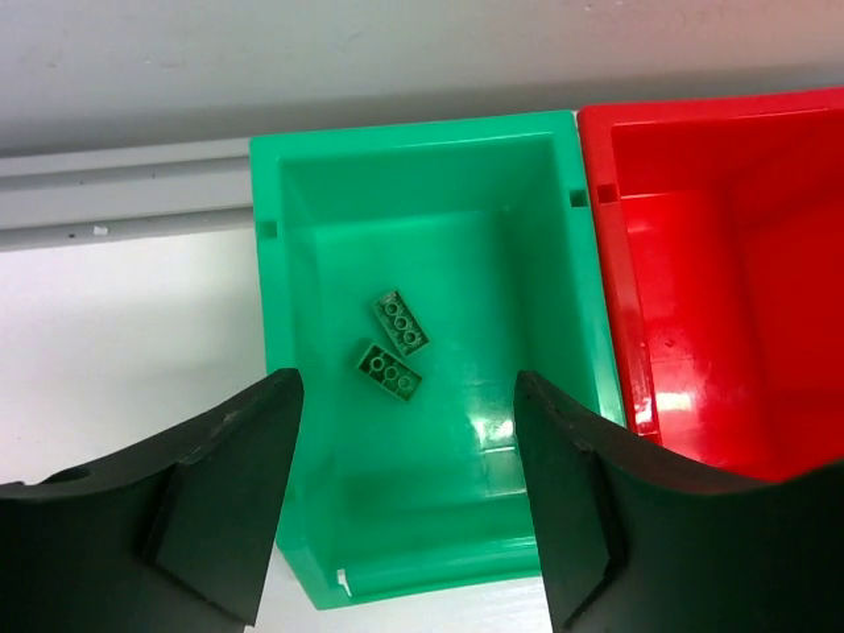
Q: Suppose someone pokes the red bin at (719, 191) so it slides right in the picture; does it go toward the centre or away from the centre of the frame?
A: Away from the centre
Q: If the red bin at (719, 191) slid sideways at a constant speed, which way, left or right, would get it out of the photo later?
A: Left
